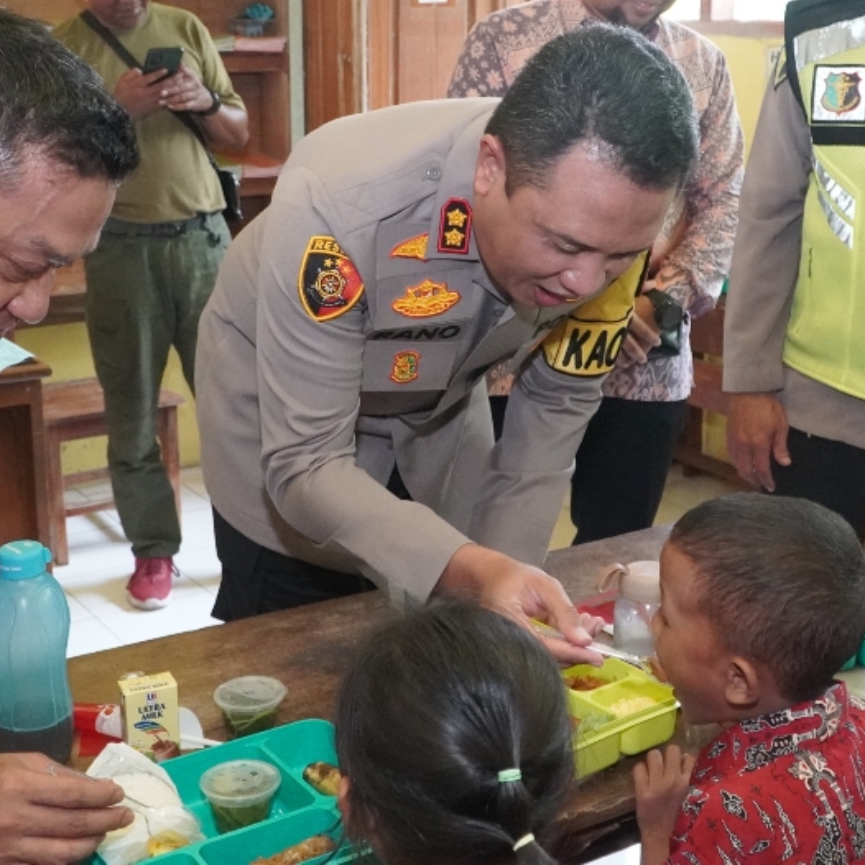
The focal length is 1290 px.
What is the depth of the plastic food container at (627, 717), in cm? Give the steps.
Edges: (607, 658), (607, 767)
Physical size ≈ 12.2 cm
Size in pixels = 767 - 658 = 109 px
Depth = focal length * physical size / size in pixels = 1290 * 12.2 / 109 = 144.4 cm
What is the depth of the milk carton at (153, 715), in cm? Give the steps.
Edges: (148, 673), (158, 760)
Physical size ≈ 9.5 cm
Size in pixels = sqrt((158 - 148)^2 + (760 - 673)^2) = 88 px
Depth = focal length * physical size / size in pixels = 1290 * 9.5 / 88 = 139.3 cm
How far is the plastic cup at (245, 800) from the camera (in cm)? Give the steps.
Edges: (198, 782), (280, 781)
Physical size ≈ 8.1 cm
Size in pixels = sqrt((280 - 198)^2 + (782 - 781)^2) = 82 px
Depth = focal length * physical size / size in pixels = 1290 * 8.1 / 82 = 127.4 cm
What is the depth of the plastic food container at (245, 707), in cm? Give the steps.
Edges: (212, 695), (286, 695)
Physical size ≈ 8.3 cm
Size in pixels = 286 - 212 = 74 px
Depth = focal length * physical size / size in pixels = 1290 * 8.3 / 74 = 144.7 cm
